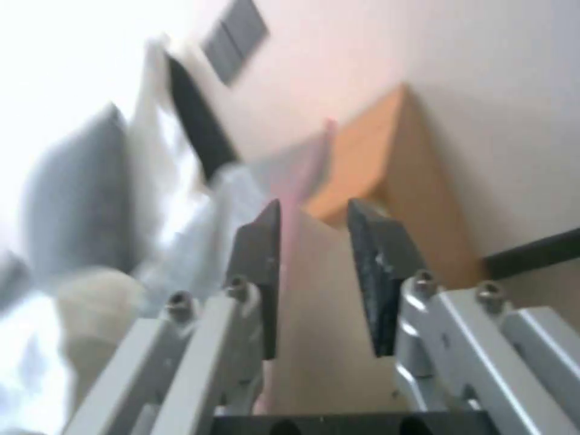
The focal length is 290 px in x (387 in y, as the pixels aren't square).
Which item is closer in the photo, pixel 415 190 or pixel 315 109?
pixel 415 190

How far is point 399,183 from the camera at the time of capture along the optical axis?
1.355 feet

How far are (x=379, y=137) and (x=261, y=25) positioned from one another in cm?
36.2

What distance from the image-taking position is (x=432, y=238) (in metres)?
0.461

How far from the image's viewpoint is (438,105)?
617mm

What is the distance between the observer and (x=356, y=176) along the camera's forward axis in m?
0.432

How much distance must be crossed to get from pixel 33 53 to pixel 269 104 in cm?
82.2

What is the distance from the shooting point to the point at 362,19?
0.597 m

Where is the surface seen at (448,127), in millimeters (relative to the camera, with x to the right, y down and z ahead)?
(345, -146, 627)

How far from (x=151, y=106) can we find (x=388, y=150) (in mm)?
520

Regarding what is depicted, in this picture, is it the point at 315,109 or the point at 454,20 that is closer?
the point at 454,20

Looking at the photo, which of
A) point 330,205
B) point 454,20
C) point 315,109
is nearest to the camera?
point 330,205

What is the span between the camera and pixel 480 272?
0.648 m

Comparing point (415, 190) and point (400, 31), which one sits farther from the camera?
point (400, 31)

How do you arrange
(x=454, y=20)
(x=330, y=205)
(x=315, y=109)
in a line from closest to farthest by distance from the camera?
(x=330, y=205) < (x=454, y=20) < (x=315, y=109)

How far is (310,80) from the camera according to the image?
686 millimetres

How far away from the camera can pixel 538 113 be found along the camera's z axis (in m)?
0.560

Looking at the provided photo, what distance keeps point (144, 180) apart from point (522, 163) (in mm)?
760

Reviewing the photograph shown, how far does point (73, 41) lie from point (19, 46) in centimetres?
25.3

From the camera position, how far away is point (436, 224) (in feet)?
1.629

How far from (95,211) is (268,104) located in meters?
0.428

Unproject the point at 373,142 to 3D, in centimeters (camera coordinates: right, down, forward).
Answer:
(14.1, -9.2, 48.4)

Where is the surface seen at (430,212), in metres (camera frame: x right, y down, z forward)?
(0.238, -0.006, 0.488)
